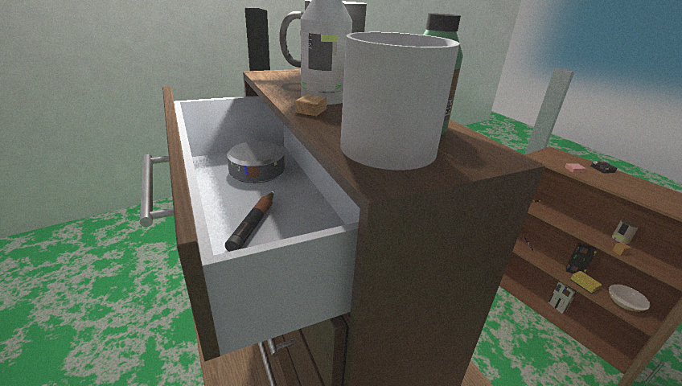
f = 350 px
<question>So how far away from us is the can @ (256, 162) in this picture (centimetres)?</question>
<answer>Close to 49.8cm.</answer>
<question>If I'm looking through this camera, how far away is the mug @ (395, 97) (centimetres)?</question>
<answer>Approximately 25.8cm.</answer>
<question>Nearer to camera: point (424, 370), or point (267, 361)?</question>
<answer>Closer: point (424, 370)</answer>
<question>Need the closer of point (224, 121) and the block @ (310, 105) to the camera.</question>
<answer>The block @ (310, 105), by the look of it.</answer>
<question>Tell me the distance from the viewpoint to the marker @ (249, 223). I need it in centimetres.</question>
<answer>About 40.2cm.</answer>
<question>Distance to point (294, 367) exceeds distance to point (499, 209) by how much (centimetres)?</question>
<answer>Point (294, 367) is 23.8cm farther back.</answer>
<question>Quick sanity check: point (232, 245) more than 20cm out from the camera?</question>
<answer>yep</answer>
